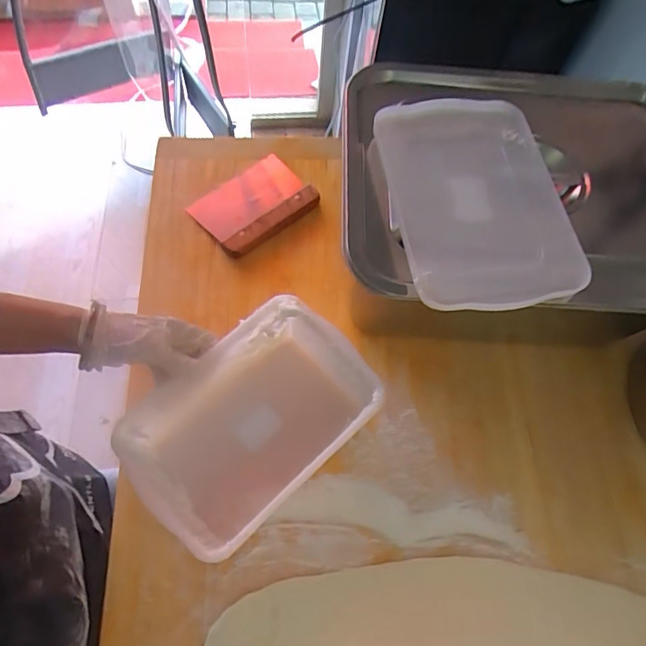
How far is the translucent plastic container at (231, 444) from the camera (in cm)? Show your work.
Opposite edges: (151, 514), (338, 330)
Physical size ≈ 26.1 cm
Size in the image = √((338 − 151)² + (514 − 330)²) = 262 px
Focal length ≈ 480 px
Depth = focal length × physical size / size in the image = 480 × 26.1 / 262 = 47.8 cm
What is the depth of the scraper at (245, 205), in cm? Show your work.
Opposite edges: (209, 234), (297, 176)
Physical size ≈ 13.4 cm
Size in the image = √((297 − 209)² + (234 − 176)²) = 105 px
Depth = focal length × physical size / size in the image = 480 × 13.4 / 105 = 61.3 cm
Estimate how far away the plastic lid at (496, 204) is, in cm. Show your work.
Opposite edges: (448, 99), (512, 310)
Physical size ≈ 21.5 cm
Size in the image = √((512 − 448)² + (310 − 99)²) = 220 px
Depth = focal length × physical size / size in the image = 480 × 21.5 / 220 = 46.9 cm
